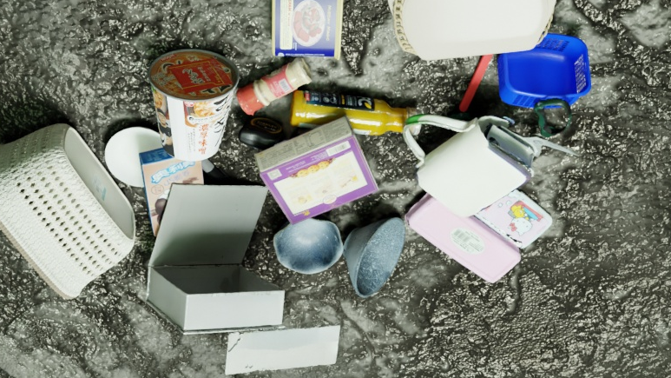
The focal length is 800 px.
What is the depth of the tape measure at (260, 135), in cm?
116.5
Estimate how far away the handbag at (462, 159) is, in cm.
112.5
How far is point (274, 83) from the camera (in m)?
1.114
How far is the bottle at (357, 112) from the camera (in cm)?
115.0
